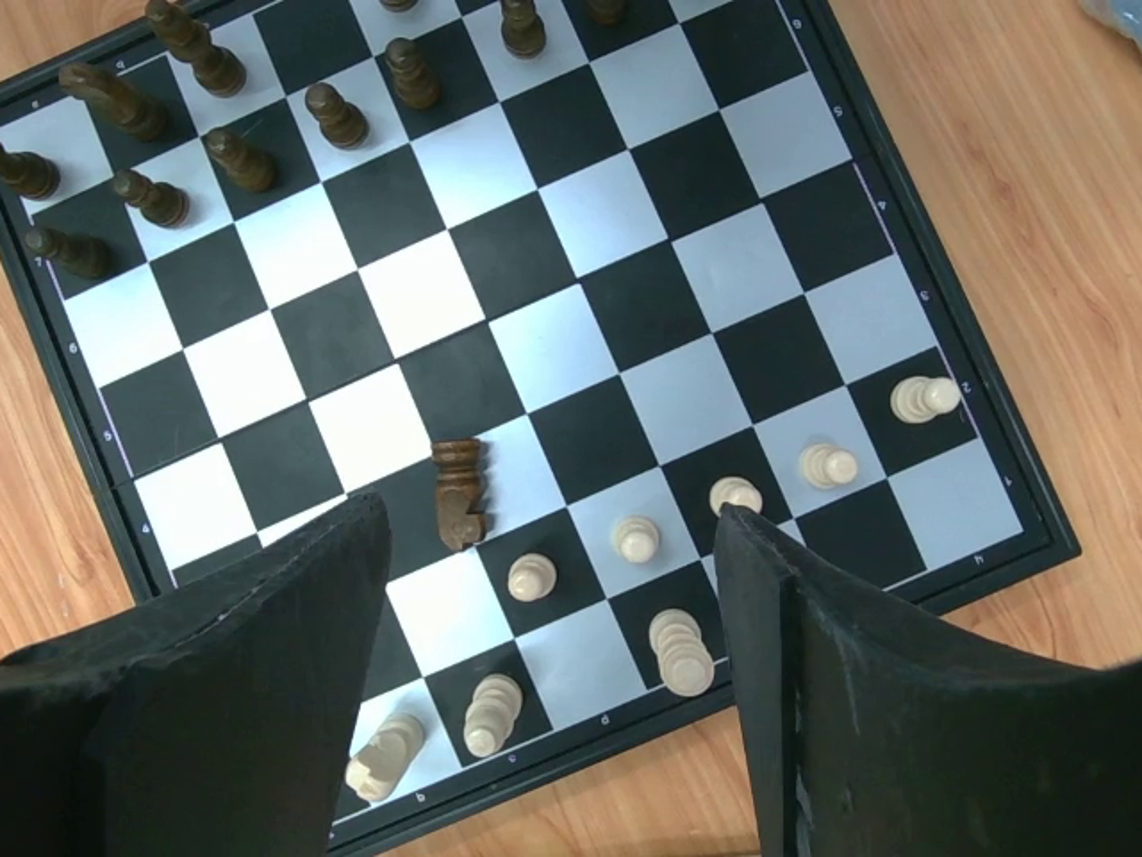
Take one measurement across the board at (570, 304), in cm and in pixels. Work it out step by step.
Real size: about 31.2 cm
Opposite edges: (101, 506), (899, 163)
Apparent size = sqrt((899 - 101)^2 + (506 - 163)^2) = 869 px
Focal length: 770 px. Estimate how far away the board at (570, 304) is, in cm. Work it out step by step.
Distance from the camera = focal length * real size / apparent size = 770 * 31.2 / 869 = 27.6 cm
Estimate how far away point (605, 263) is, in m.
0.273
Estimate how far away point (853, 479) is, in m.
0.268
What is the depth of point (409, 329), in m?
0.275
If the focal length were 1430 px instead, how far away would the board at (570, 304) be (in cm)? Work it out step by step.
Distance from the camera = focal length * real size / apparent size = 1430 * 31.2 / 869 = 51.3 cm
